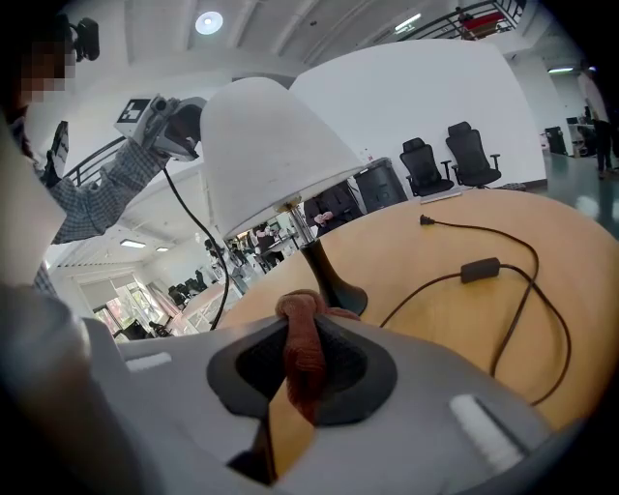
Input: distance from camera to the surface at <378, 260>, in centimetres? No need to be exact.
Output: 30
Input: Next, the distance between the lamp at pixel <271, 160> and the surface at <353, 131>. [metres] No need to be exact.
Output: 2.69
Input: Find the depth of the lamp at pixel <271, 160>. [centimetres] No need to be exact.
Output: 10
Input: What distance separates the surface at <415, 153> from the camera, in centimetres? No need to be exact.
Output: 154
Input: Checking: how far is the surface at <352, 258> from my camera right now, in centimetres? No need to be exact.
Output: 37
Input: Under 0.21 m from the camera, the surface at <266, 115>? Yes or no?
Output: Yes
